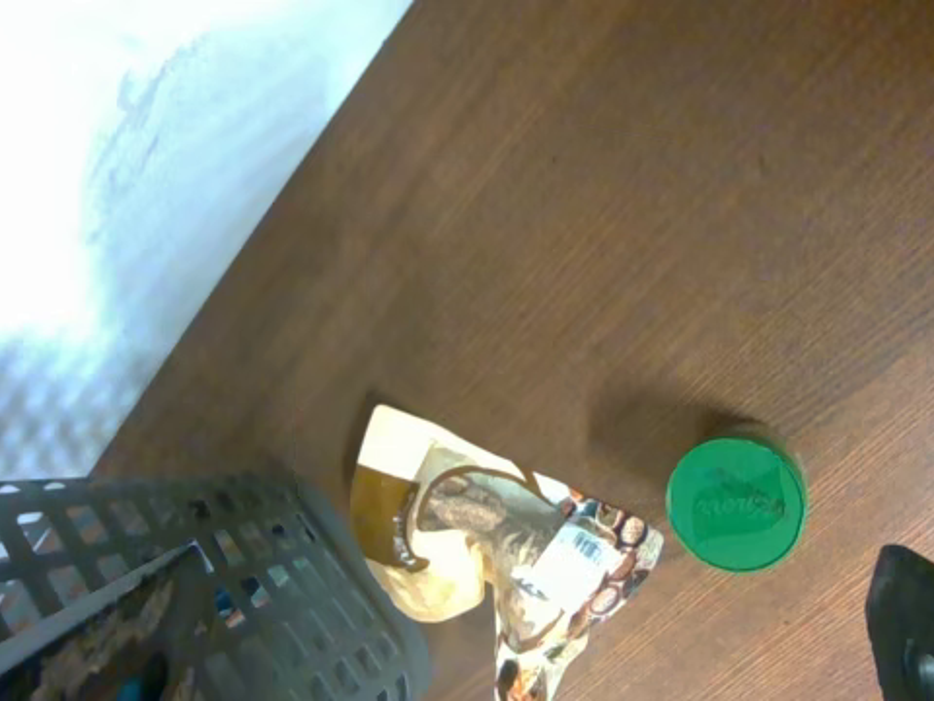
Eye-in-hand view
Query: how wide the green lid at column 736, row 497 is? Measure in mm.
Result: 65 millimeters.
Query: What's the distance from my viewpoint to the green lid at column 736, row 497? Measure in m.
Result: 0.306 meters.
